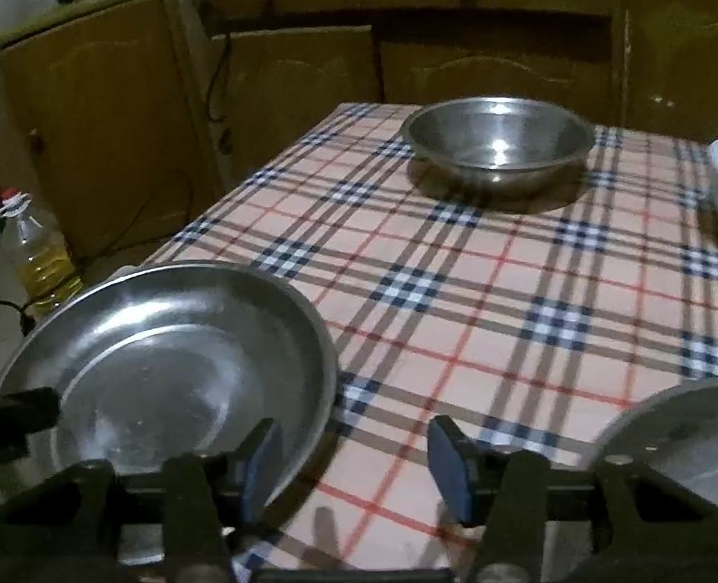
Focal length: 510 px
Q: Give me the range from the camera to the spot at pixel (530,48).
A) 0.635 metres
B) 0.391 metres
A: A
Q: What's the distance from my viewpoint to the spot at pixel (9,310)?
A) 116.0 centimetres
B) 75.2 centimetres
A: A
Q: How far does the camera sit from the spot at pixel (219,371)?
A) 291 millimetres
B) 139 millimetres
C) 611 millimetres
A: A
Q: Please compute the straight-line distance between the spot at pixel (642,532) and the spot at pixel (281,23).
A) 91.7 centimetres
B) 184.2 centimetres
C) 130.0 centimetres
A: A
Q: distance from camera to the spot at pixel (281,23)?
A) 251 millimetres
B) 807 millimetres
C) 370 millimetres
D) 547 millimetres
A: B
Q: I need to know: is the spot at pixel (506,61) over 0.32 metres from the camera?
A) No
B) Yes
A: B
